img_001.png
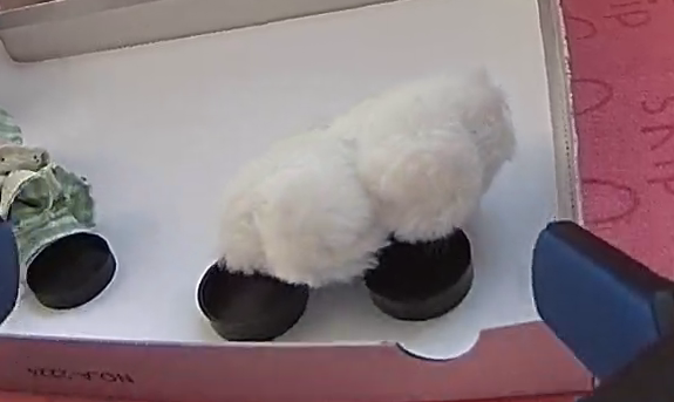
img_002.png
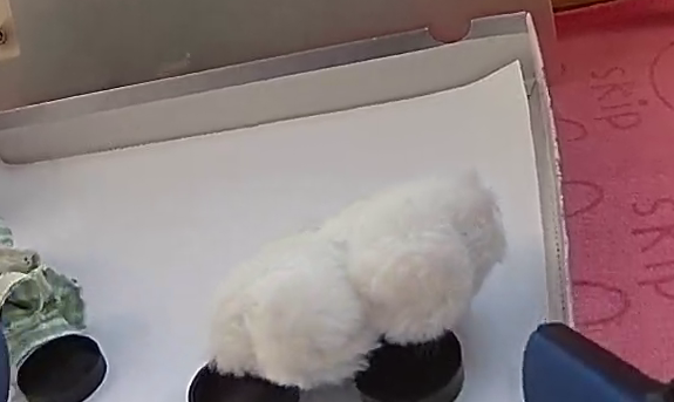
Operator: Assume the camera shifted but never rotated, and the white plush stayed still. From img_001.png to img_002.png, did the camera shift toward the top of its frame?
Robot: yes
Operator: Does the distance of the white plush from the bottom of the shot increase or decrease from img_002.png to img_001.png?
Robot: increase
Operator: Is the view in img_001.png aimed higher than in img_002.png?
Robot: no
